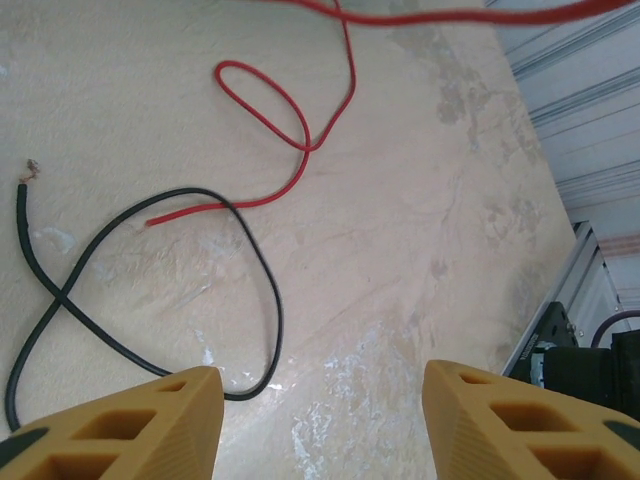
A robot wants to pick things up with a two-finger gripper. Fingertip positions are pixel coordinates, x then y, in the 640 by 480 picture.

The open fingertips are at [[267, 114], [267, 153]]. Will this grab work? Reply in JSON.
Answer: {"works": true}

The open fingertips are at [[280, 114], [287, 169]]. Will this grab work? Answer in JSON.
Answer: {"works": true}

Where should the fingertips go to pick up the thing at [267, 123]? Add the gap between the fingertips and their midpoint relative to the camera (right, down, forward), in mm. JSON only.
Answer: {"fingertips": [[258, 148], [272, 116]], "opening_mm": 27, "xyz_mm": [-31, -65, 243]}

